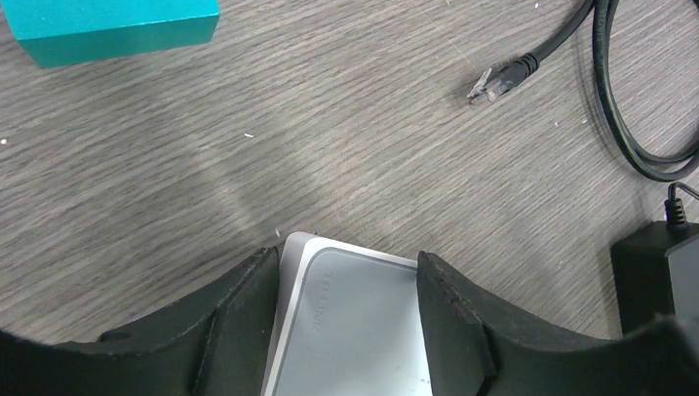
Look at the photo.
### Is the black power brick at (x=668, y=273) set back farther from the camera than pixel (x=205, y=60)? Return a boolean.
True

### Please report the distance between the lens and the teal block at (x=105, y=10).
About 108 millimeters

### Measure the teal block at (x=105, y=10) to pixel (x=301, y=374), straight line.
About 118 millimeters

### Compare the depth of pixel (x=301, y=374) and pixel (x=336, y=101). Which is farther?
Pixel (x=336, y=101)

